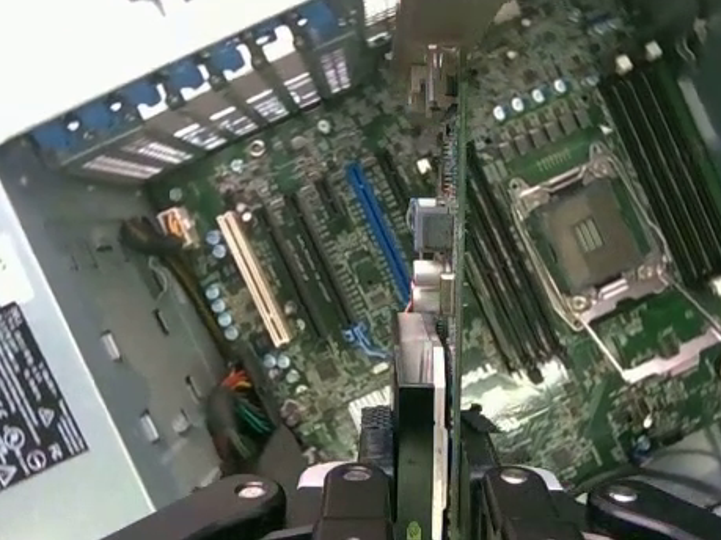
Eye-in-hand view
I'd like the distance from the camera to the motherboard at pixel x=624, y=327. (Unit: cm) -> 38.7 cm.
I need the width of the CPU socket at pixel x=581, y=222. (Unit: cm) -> 7.8 cm.
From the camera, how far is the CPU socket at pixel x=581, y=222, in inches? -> 15.1 in.
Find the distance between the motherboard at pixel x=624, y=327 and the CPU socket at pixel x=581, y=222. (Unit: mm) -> 72 mm.
